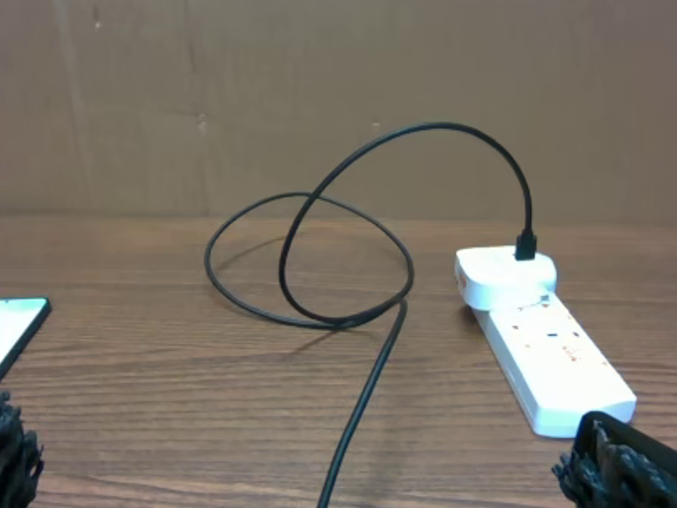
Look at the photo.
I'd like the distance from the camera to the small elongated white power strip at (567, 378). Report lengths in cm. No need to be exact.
35 cm
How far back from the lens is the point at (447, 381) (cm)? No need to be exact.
38 cm
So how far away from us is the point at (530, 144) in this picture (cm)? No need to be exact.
59 cm
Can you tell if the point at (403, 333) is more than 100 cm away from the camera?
No
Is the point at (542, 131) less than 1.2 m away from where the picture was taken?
Yes
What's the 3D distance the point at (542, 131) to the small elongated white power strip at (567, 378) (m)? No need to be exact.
0.32 m
